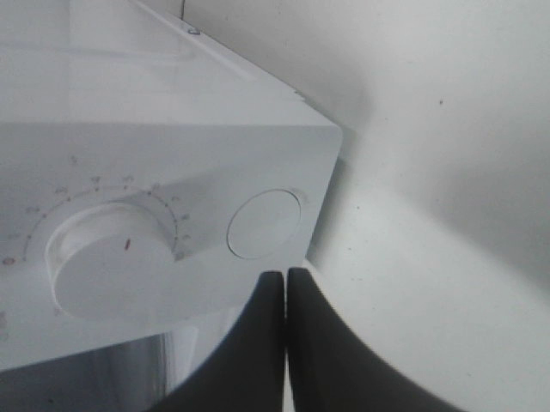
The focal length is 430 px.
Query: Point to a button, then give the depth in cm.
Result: (264, 223), 17.8 centimetres
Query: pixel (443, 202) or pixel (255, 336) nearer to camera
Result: Pixel (255, 336).
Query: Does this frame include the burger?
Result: No.
